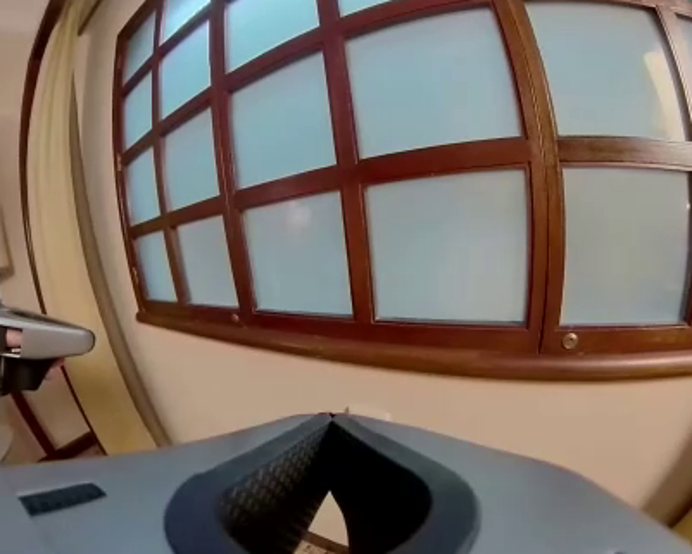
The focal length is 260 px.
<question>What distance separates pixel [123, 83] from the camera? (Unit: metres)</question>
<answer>It's roughly 0.65 meters from the lens.</answer>
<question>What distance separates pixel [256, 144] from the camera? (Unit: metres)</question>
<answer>It's roughly 0.47 meters from the lens.</answer>
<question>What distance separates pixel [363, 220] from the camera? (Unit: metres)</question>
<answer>It's roughly 0.39 meters from the lens.</answer>
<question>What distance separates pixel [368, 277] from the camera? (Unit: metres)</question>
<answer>It's roughly 0.41 meters from the lens.</answer>
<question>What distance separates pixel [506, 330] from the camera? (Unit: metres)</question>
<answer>It's roughly 0.33 meters from the lens.</answer>
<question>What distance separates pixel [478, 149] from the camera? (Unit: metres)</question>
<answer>It's roughly 0.30 meters from the lens.</answer>
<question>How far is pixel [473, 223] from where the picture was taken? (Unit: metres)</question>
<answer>Looks like 0.33 meters.</answer>
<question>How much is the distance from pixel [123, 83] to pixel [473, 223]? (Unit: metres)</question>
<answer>Roughly 1.24 meters in a straight line.</answer>
